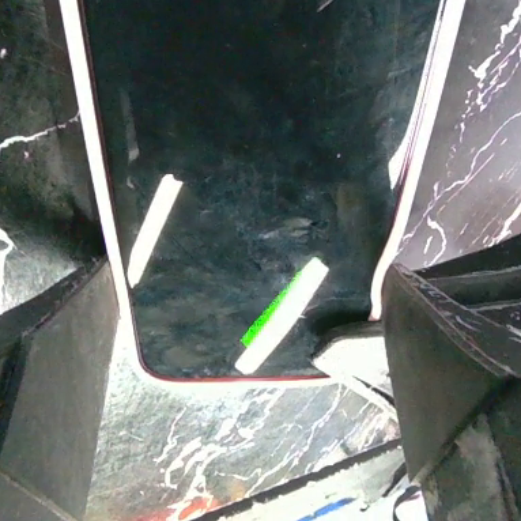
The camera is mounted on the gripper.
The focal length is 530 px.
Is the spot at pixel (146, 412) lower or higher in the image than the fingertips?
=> Lower
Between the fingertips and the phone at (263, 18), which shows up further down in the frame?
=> The fingertips
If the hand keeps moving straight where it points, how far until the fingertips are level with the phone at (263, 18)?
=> About 1.6 cm
